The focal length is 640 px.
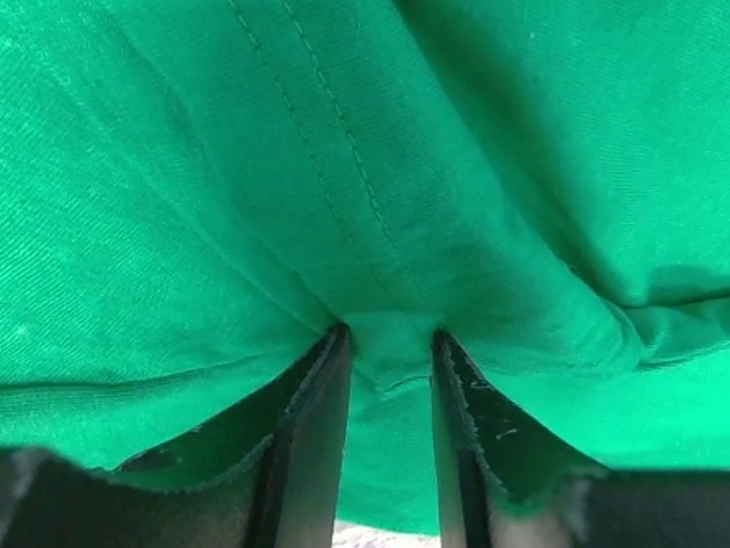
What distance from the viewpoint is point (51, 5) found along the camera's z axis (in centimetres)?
9.0

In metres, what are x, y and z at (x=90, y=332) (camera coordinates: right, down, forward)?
(-0.055, 0.012, 0.133)

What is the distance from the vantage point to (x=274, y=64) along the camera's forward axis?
103 mm

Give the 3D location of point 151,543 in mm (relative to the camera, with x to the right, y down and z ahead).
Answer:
(-16, 21, 50)

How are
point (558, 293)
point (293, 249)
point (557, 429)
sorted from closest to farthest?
1. point (293, 249)
2. point (558, 293)
3. point (557, 429)

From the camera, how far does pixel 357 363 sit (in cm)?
16.3

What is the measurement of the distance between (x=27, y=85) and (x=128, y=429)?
8.8 centimetres

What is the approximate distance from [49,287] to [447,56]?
8.4cm

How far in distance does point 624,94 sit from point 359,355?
0.085m

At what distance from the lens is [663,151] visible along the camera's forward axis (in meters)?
0.133

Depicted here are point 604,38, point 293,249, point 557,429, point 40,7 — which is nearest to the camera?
point 40,7

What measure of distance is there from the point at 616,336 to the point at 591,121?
0.071 m

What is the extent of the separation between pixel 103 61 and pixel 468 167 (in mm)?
66

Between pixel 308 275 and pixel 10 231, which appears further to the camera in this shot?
pixel 308 275

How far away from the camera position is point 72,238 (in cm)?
11.7

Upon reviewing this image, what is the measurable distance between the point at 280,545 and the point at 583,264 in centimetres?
10.6

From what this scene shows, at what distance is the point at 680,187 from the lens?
0.465ft

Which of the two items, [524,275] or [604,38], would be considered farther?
[524,275]

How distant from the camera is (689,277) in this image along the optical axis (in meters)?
0.168

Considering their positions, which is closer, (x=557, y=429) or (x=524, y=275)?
(x=524, y=275)

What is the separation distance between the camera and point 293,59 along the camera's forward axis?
4.05 inches

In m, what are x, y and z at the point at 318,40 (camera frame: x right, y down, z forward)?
(-0.007, -0.037, 0.100)

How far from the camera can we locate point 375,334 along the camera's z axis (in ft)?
0.507
